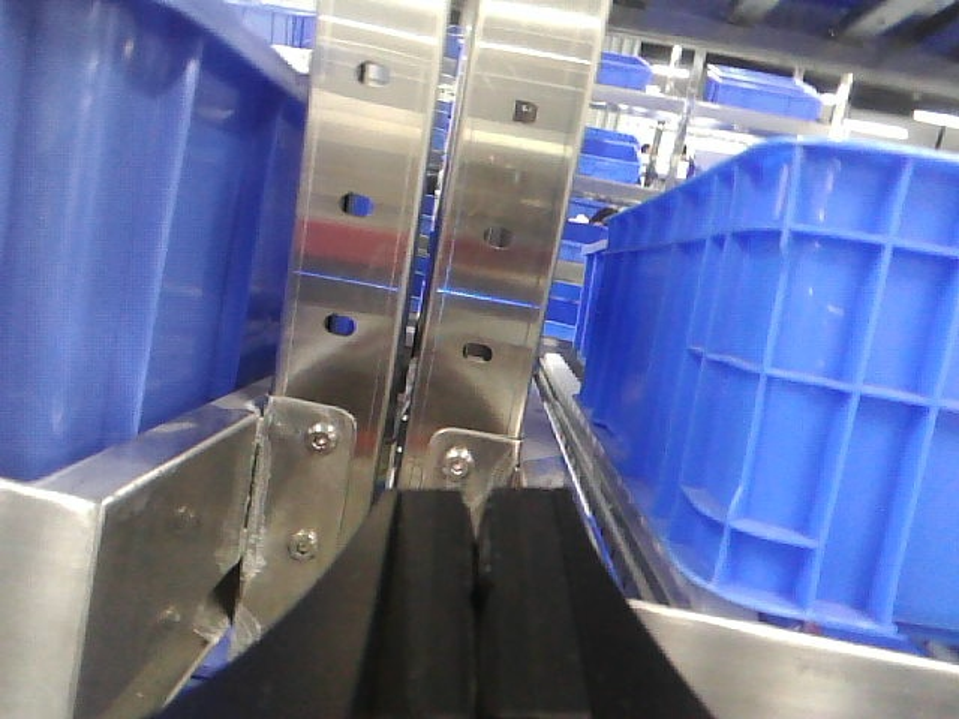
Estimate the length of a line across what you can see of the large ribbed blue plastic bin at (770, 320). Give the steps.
Actual span ≈ 16.2 cm
Opposite edges: (770, 143), (770, 613)
Apparent span = 613 − 143 = 470 px
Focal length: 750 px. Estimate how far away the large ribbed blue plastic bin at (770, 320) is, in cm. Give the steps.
Depth = focal length × actual span ÷ apparent span = 750 × 16.2 ÷ 470 = 25.9 cm
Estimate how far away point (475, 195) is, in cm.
29.4
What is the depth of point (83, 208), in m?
0.213
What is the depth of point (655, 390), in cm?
38.2
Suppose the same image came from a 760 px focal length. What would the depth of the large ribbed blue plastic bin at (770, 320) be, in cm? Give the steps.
Depth = focal length × actual span ÷ apparent span = 760 × 16.2 ÷ 470 = 26.2 cm
